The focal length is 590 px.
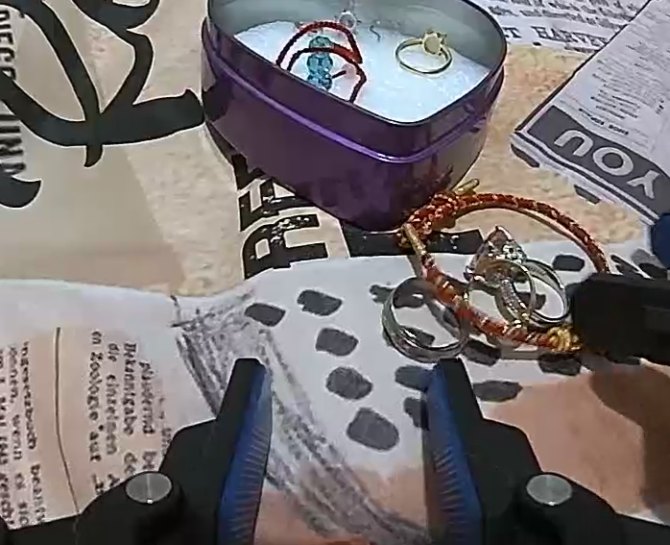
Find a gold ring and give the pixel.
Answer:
[425, 53]

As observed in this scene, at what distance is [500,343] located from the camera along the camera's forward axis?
0.460 feet

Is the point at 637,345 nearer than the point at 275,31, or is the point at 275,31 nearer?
the point at 637,345

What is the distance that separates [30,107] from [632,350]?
0.702 ft

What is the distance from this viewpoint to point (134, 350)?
0.13 metres

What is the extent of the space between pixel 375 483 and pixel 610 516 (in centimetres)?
5.0

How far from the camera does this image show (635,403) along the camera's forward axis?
128 mm

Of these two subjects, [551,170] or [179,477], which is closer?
[179,477]

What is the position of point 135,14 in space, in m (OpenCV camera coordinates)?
(-0.091, -0.115, 0.238)

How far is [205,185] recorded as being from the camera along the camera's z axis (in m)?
0.18

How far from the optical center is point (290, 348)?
13.5cm

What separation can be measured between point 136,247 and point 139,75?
0.08m

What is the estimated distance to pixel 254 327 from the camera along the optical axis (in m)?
0.14

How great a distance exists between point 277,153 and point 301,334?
0.05 meters

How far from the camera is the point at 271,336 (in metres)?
0.14

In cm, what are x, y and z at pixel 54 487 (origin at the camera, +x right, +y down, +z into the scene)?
(-5.9, 4.6, 10.8)

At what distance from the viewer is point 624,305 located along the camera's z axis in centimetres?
12.0

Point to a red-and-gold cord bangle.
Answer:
[495,272]

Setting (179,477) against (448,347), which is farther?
(448,347)

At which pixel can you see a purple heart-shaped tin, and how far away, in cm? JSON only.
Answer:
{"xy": [350, 147], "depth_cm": 14.6}
